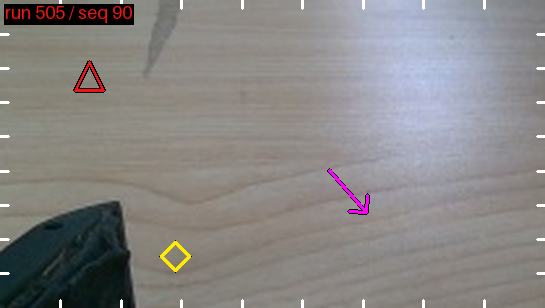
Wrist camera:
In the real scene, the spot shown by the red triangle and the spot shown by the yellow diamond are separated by 9.3 centimeters, point to point.
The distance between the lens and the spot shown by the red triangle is 21.6 centimeters.
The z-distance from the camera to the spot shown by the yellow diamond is 15.1 centimeters.
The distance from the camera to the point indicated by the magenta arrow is 16.0 centimeters.
